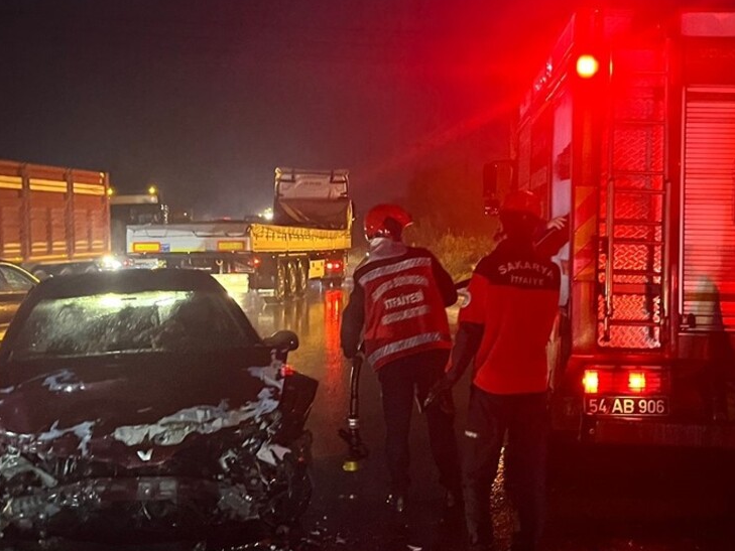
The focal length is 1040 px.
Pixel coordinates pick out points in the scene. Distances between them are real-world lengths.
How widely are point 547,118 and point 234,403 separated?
399 cm

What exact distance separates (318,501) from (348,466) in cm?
40

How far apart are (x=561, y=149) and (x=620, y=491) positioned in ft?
7.78

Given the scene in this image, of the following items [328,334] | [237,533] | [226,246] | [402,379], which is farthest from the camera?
[226,246]

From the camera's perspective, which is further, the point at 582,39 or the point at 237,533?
the point at 582,39

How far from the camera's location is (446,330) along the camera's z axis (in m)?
6.16

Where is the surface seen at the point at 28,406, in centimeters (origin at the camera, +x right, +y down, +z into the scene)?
(-158, 61, 499)

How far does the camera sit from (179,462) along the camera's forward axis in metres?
4.72

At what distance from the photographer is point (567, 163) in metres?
6.71

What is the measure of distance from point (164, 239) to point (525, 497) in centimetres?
1841

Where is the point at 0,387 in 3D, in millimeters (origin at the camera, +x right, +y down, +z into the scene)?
(-1821, 554, 5333)

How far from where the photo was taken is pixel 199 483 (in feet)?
15.5

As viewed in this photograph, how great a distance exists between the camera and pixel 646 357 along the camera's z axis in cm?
620

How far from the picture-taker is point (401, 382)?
6.16 m

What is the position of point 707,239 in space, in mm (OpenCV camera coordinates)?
(2085, -222, 6268)

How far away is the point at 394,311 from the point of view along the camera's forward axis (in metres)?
6.14

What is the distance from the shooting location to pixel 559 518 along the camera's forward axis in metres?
6.39

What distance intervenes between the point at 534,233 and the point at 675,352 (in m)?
1.48

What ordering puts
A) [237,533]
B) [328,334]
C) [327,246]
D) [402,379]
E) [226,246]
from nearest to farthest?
[237,533] < [402,379] < [328,334] < [226,246] < [327,246]

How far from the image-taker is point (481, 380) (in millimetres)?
5095

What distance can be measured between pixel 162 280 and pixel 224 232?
1618 centimetres

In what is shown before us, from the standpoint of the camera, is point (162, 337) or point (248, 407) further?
point (162, 337)

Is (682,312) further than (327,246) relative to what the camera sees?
No
